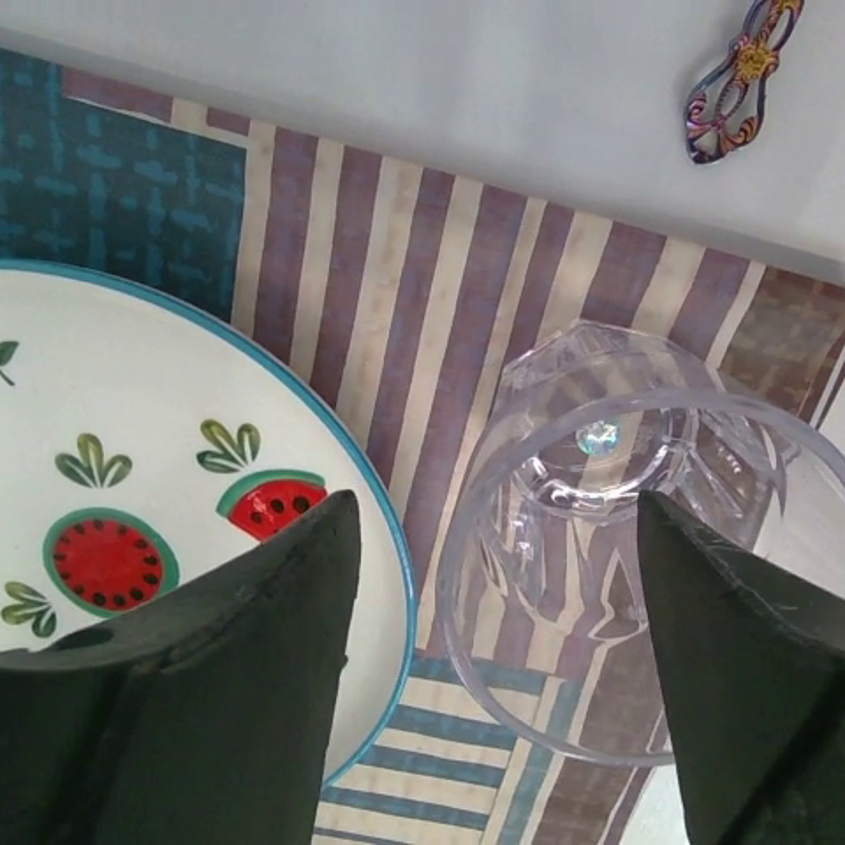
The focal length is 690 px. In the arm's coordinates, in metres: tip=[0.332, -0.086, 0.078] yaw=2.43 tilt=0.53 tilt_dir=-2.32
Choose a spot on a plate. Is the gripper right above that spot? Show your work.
Plate: pixel (108, 412)
Spot straight below the gripper: (495, 426)
Error right in the picture: about -0.112 m
Error up in the picture: about 0.005 m
Picture right, in the arm's axes = (cos(yaw), sin(yaw)) = (cos(2.43), sin(2.43)) = (-0.757, 0.653)
Picture up, in the arm's axes = (-sin(yaw), cos(yaw)) = (-0.653, -0.757)
Move = error right * picture right + error up * picture up = -0.112 * (-0.757, 0.653) + 0.005 * (-0.653, -0.757) = (0.082, -0.077) m
New position = tip + move = (0.332, -0.086) + (0.082, -0.077) = (0.414, -0.163) m
Distance to move = sqrt(0.082^2 + (-0.077)^2) = 0.112 m
Lined up (within 0.02 m)? 0.112 >= 0.02, so no
